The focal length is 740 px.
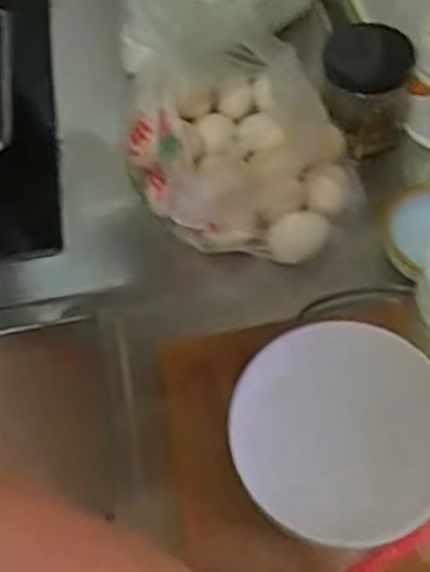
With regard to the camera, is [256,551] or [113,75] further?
[113,75]

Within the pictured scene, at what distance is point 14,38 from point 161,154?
421mm

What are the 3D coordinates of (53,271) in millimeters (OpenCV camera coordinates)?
(-140, -13, 659)

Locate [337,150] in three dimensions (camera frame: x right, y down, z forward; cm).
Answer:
(11.2, -12.4, 66.9)

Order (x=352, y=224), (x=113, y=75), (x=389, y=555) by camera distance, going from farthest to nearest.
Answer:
(x=113, y=75) > (x=352, y=224) > (x=389, y=555)

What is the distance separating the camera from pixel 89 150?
0.990m

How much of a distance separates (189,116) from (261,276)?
16.9cm

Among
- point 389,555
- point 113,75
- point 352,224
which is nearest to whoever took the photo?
point 389,555

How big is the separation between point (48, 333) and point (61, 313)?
0.020 m

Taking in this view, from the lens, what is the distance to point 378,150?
0.705 meters

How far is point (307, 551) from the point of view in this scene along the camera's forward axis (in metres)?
0.508

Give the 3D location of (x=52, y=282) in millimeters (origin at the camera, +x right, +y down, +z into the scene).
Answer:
(-140, -4, 653)

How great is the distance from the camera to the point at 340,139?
26.04 inches

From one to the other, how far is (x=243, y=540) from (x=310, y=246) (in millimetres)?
243

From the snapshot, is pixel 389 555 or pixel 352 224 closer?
pixel 389 555

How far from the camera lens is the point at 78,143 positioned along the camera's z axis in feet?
3.213

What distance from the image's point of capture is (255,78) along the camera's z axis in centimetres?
70.5

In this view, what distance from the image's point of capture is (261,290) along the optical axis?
66.7cm

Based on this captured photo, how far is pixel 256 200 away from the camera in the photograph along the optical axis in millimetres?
604

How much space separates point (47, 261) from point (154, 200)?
11.1 cm

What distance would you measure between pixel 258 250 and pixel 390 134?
184mm

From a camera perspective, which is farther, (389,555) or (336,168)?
(336,168)

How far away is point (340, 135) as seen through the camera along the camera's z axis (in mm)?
659
